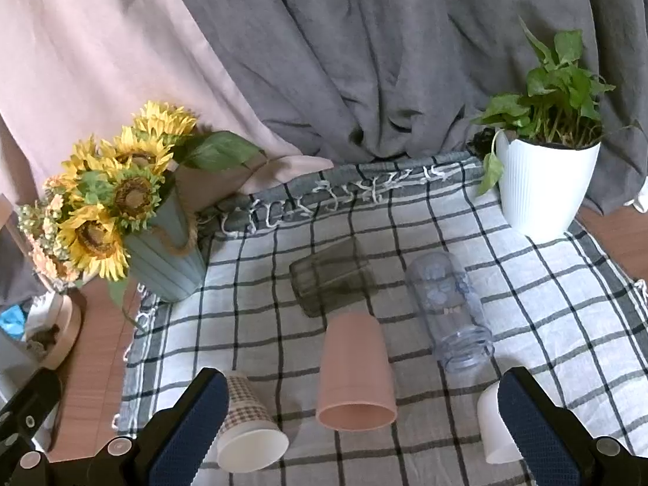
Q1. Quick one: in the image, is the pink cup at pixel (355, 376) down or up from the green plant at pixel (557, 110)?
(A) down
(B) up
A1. A

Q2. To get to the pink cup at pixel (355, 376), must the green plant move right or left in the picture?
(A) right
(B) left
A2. B

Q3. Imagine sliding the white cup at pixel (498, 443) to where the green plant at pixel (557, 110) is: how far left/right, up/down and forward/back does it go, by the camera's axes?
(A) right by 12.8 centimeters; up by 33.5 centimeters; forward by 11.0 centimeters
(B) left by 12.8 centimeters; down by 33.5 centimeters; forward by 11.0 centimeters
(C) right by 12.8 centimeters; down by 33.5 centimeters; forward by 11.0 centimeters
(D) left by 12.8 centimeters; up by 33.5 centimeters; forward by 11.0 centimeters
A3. A

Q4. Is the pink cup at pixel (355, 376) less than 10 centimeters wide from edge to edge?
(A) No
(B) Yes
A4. B

